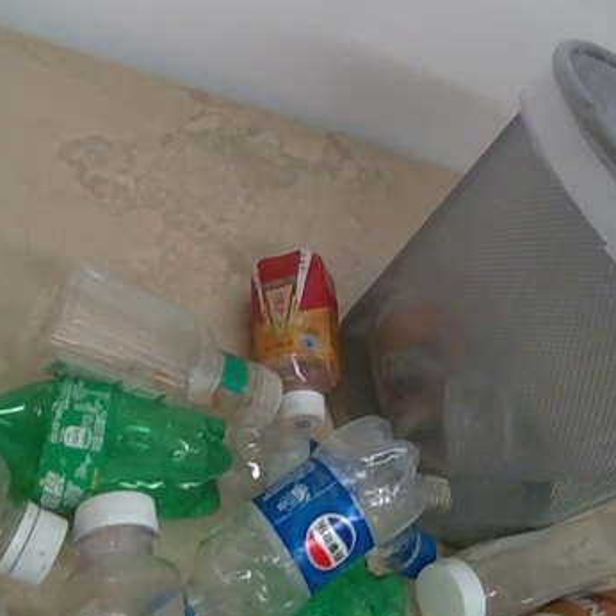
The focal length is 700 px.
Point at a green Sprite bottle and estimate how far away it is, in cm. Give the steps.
Position in the image: (75, 437)
Endpoints: (77, 506), (80, 378)
Apparent size = sqrt((80 - 77)^2 + (506 - 378)^2) = 128 px
Actual size: about 6.7 cm
Depth = focal length * actual size / apparent size = 700 * 6.7 / 128 = 36.6 cm
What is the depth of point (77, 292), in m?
0.386
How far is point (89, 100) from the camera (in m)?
0.616
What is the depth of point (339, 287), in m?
0.622
